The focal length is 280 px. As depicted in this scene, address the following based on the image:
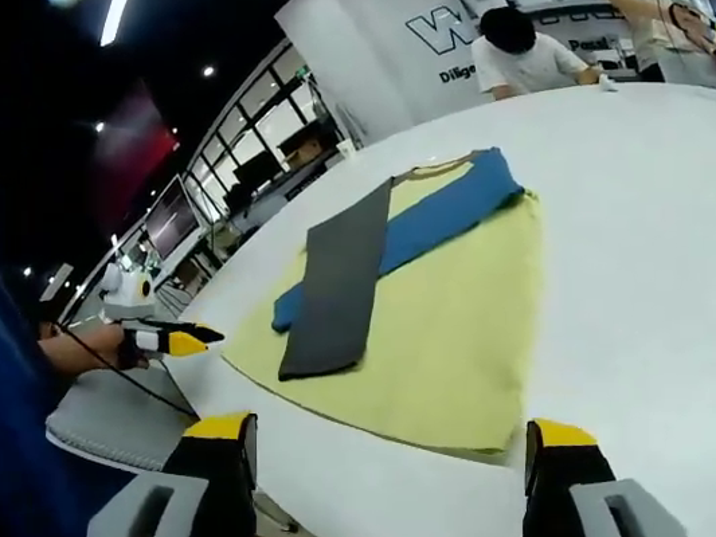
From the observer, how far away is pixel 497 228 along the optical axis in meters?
0.242

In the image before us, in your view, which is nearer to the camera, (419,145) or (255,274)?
(255,274)

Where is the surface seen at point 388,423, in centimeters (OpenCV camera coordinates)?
(1.8, 9.3, 15.3)

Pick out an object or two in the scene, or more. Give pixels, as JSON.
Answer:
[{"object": "white banner", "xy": [392, 38]}]

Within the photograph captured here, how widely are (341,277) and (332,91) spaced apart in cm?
281.6

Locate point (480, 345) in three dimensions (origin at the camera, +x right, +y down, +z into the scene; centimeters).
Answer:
(7.6, 4.7, 16.0)

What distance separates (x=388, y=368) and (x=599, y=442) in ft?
0.470

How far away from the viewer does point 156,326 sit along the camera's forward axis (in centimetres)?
30.3

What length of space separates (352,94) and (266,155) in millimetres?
1207

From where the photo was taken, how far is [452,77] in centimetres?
210.8

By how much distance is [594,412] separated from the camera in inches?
3.46

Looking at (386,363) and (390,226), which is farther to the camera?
(390,226)

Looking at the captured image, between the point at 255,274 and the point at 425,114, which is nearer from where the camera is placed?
the point at 255,274

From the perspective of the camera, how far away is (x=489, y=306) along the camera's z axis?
18.0cm

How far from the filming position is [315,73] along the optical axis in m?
2.386

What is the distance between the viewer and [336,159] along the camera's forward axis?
104.33 inches

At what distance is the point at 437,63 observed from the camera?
207.2 centimetres

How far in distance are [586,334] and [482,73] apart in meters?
1.274
